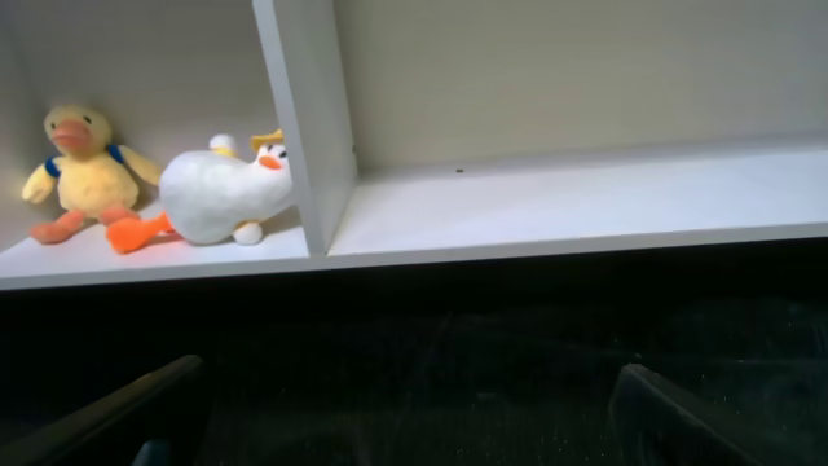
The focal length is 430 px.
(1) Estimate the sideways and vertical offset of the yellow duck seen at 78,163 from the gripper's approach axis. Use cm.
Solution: left 32.3; down 5.4
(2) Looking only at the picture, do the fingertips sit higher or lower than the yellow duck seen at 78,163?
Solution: lower
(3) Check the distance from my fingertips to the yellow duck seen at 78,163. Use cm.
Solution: 44.8
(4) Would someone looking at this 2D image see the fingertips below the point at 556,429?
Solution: no
